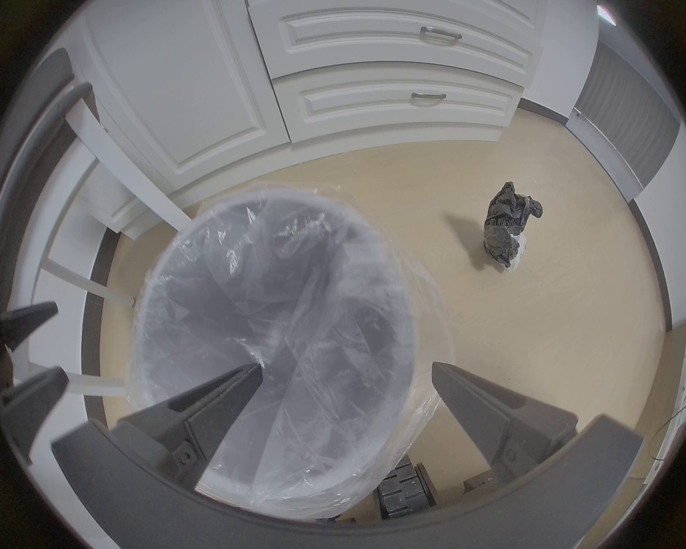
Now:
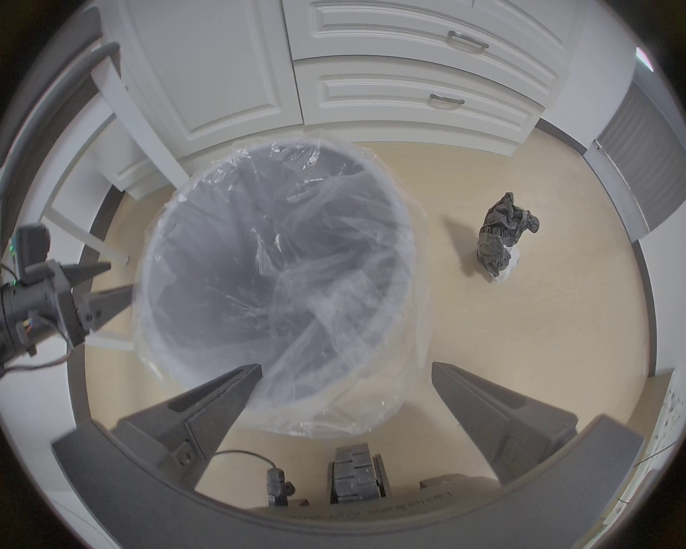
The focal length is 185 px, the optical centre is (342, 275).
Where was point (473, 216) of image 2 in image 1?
[474, 209]
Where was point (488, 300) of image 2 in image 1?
[502, 290]
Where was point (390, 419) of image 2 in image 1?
[426, 425]
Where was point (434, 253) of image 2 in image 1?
[443, 252]
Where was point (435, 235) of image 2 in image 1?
[440, 235]
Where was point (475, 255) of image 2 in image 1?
[482, 248]
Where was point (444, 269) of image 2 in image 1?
[455, 267]
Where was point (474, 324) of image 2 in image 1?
[493, 317]
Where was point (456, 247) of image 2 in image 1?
[463, 242]
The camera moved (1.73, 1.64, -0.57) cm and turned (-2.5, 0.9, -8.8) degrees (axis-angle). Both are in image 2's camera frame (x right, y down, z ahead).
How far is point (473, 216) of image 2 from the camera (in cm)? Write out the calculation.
Same point in image 1: (474, 209)
Lens distortion: too large to triangulate
Depth ≈ 40.7 cm
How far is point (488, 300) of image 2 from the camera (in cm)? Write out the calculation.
Same point in image 1: (502, 290)
Lens distortion: too large to triangulate
Depth ≈ 33.5 cm
